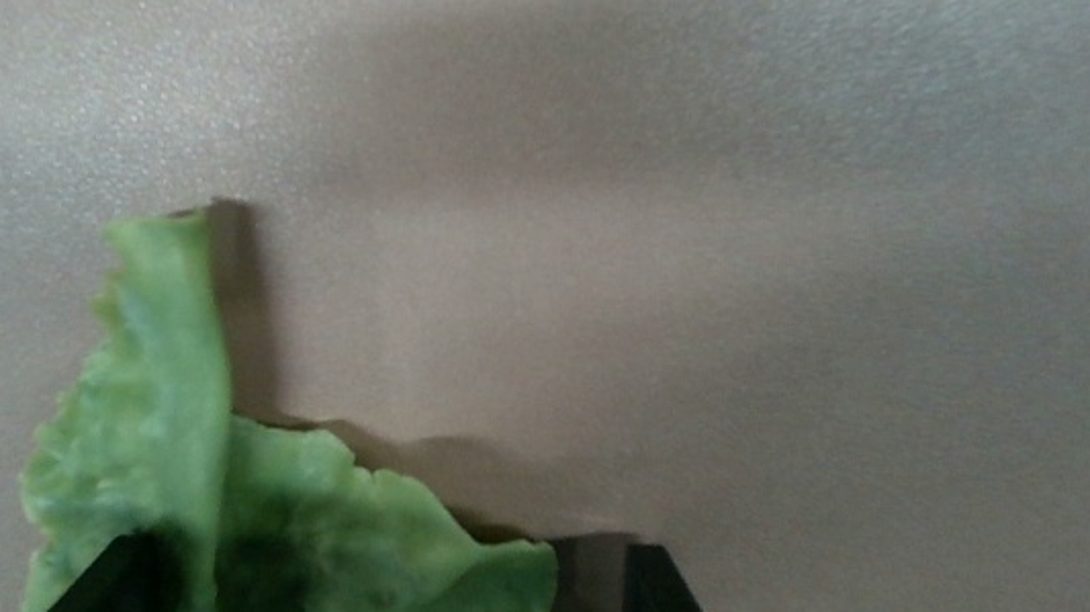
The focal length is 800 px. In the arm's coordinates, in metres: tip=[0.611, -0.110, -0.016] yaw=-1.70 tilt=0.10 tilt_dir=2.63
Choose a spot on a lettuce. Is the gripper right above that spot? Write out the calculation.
Lettuce: pixel (293, 567)
Where the gripper would land: (392, 581)
Offset right in the image ≈ -0.016 m
Offset up in the image ≈ 0.014 m
Image right, in the arm's axes = (cos(yaw), sin(yaw)) = (cos(-1.70), sin(-1.70)) = (-0.129, -0.992)
Image up, in the arm's axes = (-sin(yaw), cos(yaw)) = (0.992, -0.129)
Move = offset right · image right + offset up · image up = -0.016 · (-0.129, -0.992) + 0.014 · (0.992, -0.129) = (0.016, 0.014) m
New position = tip + move = (0.611, -0.110) + (0.016, 0.014) = (0.627, -0.096) m
Length of the move = √(0.016² + 0.014²) = 0.021 m
Lined up (within 0.02 m)? 0.021 ≥ 0.02, so no
